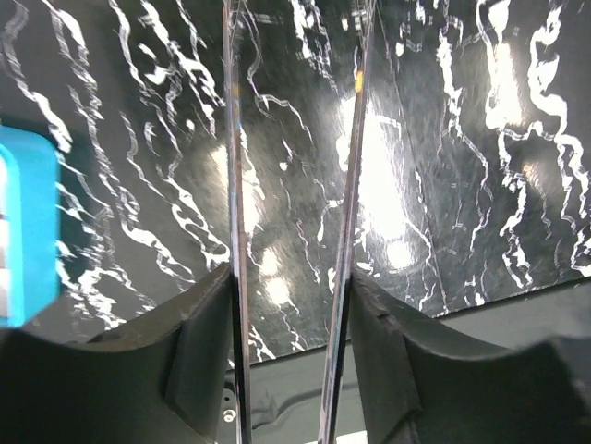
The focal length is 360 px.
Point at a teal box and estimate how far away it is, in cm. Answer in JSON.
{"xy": [30, 222], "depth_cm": 31.8}
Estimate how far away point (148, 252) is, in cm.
36.1
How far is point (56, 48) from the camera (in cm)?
30.3
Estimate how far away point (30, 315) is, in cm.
35.0
